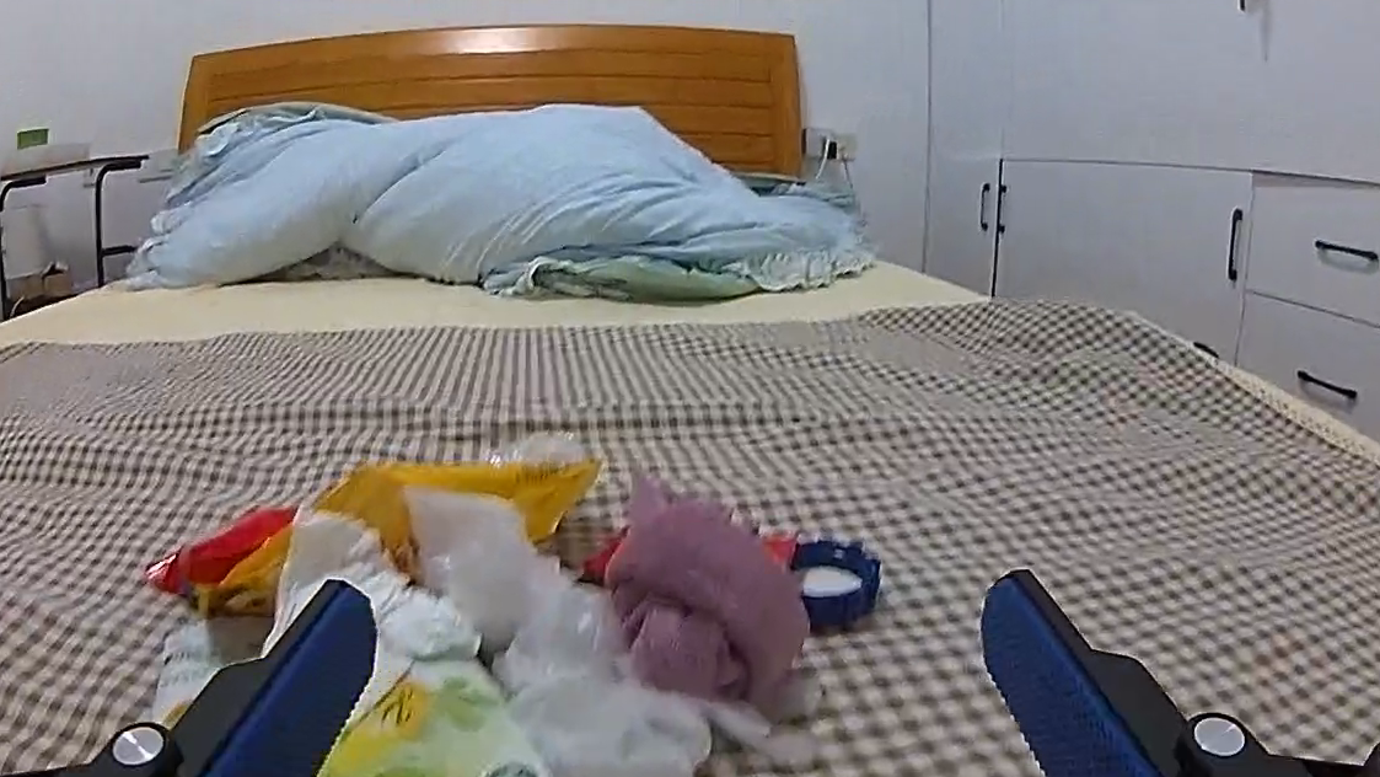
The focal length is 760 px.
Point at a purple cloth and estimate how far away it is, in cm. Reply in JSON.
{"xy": [709, 614], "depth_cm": 23.5}
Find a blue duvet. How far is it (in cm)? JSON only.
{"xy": [552, 197], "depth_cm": 115.4}
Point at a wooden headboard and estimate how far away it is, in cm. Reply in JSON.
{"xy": [723, 92], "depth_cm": 199.9}
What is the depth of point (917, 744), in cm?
22.9
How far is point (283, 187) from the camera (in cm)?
136.9
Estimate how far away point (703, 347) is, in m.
0.78
